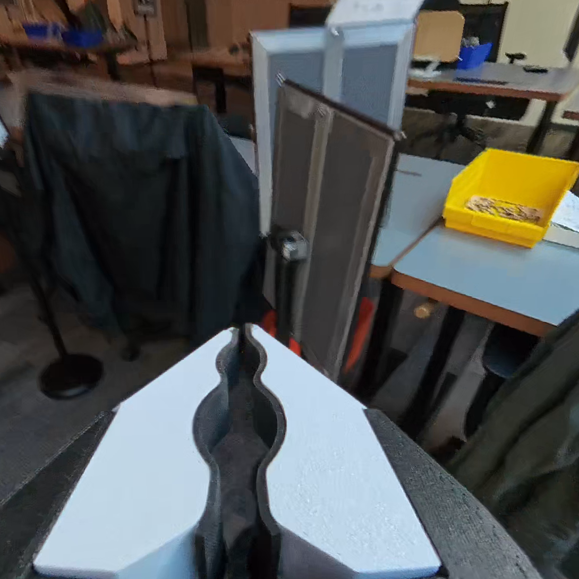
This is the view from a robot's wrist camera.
How far does the camera sit from the surface at <475, 235>? Use centimetres. A rough figure will do.

Around 106 cm.

farther from camera: the surface at <119, 286> or the surface at <425, 21>?

The surface at <425, 21> is deeper.

what is distance of the surface at <443, 334> to the camera
Use centimetres. A rough figure will do.

Close to 128 cm.

Quick one: depth of the surface at <112, 576>? Use centimetres. A rough figure will do.

Somewhere near 5 cm.

Assess if the surface at <235, 566> is at a larger distance from the camera than the surface at <320, 60>. True or false?

True

